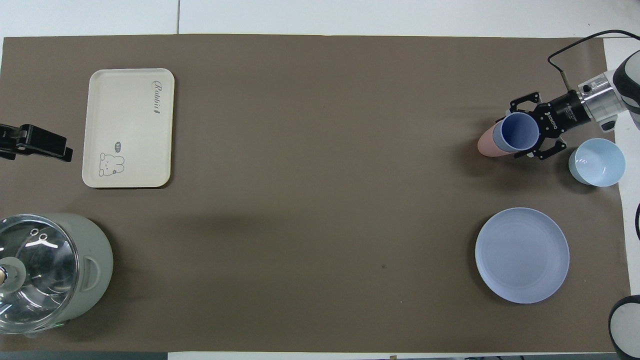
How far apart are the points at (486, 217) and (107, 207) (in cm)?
93.7
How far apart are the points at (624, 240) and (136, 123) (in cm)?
125.2
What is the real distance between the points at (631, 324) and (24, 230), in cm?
110.3
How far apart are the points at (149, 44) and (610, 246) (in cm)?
127.2
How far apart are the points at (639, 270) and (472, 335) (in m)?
0.442
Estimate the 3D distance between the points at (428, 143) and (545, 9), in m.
0.491
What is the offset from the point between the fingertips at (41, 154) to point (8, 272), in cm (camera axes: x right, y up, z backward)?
-16.6, -21.7, -12.5
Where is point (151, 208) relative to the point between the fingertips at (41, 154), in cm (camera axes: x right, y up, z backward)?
1.8, -11.0, -31.1
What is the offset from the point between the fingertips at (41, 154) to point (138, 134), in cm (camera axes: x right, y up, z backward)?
-2.6, 7.5, -33.4
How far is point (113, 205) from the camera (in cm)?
84.7
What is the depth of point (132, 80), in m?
0.884
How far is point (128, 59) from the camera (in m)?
0.889
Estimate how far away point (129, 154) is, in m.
0.858
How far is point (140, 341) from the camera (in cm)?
80.9
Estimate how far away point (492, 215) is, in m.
0.843
